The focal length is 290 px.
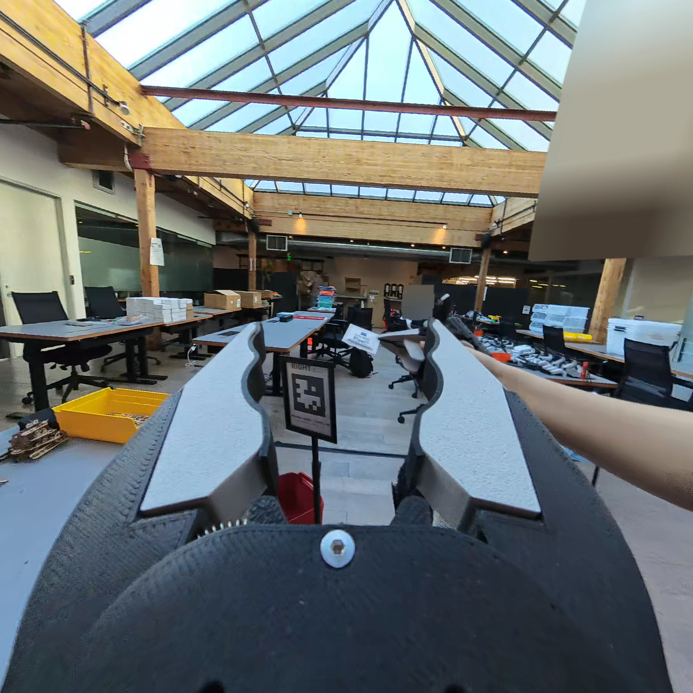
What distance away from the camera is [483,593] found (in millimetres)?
45

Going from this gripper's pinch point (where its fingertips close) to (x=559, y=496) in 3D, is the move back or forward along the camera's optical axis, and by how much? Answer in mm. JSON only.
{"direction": "back", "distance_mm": 91}

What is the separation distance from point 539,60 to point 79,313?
8534 millimetres

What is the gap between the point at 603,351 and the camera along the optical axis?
3.869m

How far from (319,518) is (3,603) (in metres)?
0.913

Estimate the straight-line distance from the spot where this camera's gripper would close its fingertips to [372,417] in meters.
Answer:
2.971

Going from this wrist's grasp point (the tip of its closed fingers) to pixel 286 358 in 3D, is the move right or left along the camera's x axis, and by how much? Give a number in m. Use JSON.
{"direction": "left", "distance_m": 0.227}

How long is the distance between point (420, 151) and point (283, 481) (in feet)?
15.451

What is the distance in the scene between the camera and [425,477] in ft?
0.231

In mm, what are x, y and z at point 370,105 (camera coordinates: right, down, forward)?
(352, -3538, 4269)

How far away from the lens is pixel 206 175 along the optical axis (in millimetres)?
4511

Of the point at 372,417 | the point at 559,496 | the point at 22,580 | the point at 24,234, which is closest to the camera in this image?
the point at 559,496

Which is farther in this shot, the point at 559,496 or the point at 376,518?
the point at 376,518

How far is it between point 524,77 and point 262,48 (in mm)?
4349

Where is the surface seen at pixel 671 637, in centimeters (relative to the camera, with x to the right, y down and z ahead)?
(130.1, 116.8, 116.6)

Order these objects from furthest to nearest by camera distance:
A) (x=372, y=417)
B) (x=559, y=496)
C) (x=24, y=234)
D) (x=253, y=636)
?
(x=24, y=234) > (x=372, y=417) > (x=559, y=496) > (x=253, y=636)

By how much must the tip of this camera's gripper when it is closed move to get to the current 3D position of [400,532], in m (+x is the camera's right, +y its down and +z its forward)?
(0.010, 0.048, -0.100)

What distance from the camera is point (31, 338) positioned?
228.1 cm

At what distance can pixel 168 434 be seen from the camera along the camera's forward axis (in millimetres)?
76

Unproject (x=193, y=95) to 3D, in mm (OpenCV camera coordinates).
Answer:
(-2256, -3697, 4282)

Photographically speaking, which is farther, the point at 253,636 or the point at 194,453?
the point at 194,453

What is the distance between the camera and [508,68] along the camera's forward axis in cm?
485.2

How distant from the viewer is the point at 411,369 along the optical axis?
1.506 feet

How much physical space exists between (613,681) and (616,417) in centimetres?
40.4

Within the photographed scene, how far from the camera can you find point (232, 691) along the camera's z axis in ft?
0.121

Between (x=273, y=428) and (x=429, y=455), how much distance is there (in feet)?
9.120
